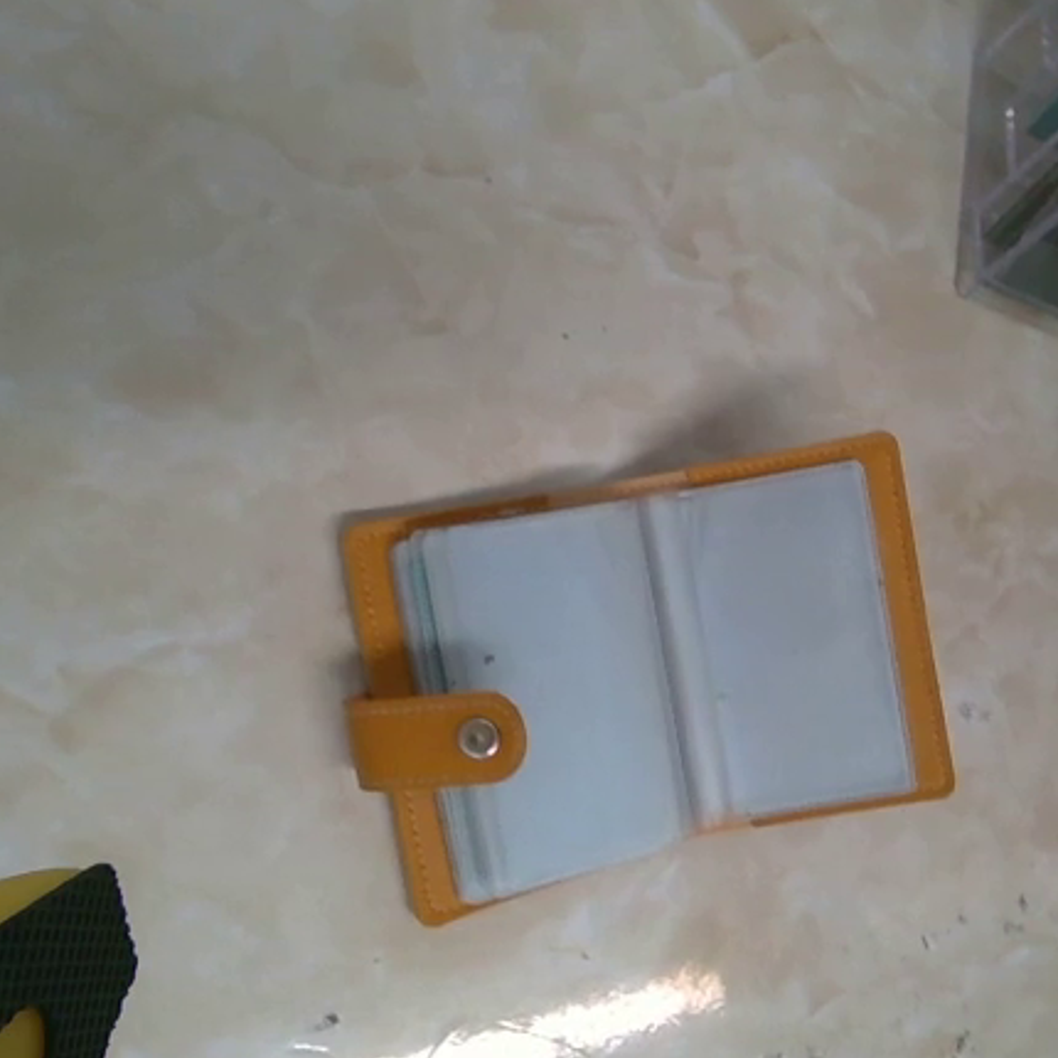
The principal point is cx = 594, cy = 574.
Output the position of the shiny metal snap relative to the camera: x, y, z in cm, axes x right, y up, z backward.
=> -2.7, -3.8, -22.5
